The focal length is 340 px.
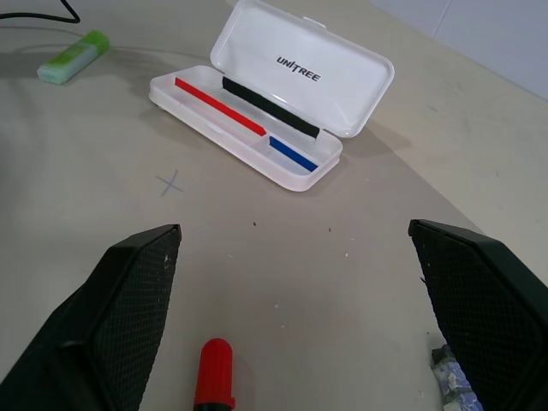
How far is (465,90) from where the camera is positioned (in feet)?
1.665

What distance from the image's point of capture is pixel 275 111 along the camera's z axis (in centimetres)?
35.4

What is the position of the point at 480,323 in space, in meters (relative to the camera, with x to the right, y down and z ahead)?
(0.044, 0.025, 0.069)

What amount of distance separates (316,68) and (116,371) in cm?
33.4

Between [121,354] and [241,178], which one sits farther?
[241,178]

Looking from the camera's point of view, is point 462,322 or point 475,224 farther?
point 475,224

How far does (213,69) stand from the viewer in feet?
1.302

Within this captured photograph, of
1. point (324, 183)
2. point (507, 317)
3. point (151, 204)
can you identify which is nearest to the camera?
point (507, 317)

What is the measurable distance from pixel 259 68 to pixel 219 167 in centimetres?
14.0

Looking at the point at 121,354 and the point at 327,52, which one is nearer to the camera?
the point at 121,354

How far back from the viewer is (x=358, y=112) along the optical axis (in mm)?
310

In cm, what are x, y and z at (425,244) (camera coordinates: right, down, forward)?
(4.4, 1.1, 9.4)

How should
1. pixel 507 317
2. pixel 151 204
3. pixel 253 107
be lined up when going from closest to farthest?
1. pixel 507 317
2. pixel 151 204
3. pixel 253 107

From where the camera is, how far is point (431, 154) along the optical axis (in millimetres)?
372

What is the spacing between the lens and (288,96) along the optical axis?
35.2cm

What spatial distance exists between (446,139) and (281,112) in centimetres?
20.6

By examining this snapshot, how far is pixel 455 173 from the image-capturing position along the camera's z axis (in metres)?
0.353

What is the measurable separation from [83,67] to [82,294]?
385 millimetres

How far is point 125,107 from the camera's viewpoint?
0.336 meters

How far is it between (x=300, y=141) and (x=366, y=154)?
0.073m

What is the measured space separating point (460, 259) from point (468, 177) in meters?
0.324

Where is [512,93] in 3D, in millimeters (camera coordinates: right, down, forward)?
(385, -176, 525)

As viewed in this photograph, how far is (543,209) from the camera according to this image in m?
0.329
